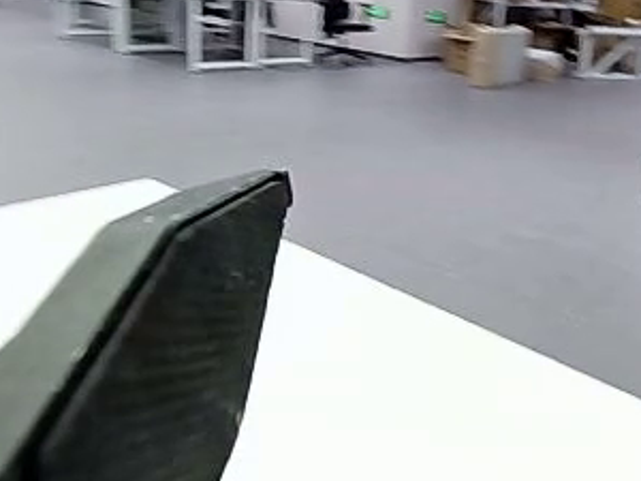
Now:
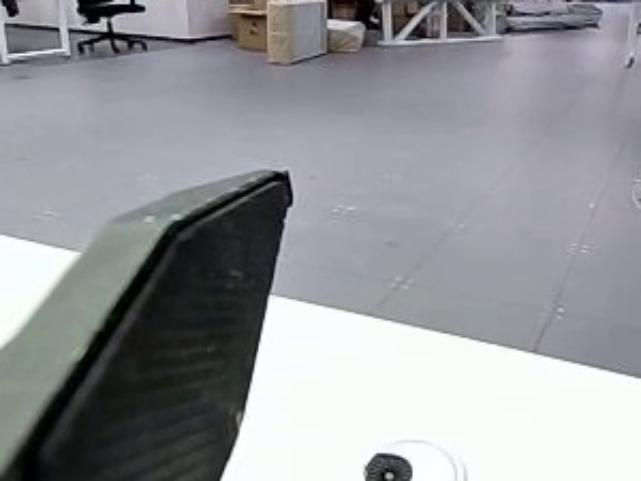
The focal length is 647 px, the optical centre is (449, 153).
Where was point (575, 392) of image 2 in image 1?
out of view
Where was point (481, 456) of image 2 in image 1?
out of view
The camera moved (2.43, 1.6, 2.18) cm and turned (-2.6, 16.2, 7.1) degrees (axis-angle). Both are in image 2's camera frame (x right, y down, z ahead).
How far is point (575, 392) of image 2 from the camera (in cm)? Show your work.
Same point in image 1: out of view, so can't triangulate
Estimated depth: about 41.1 cm
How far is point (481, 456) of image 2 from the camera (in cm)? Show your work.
Same point in image 1: out of view, so can't triangulate
Estimated depth: about 35.7 cm
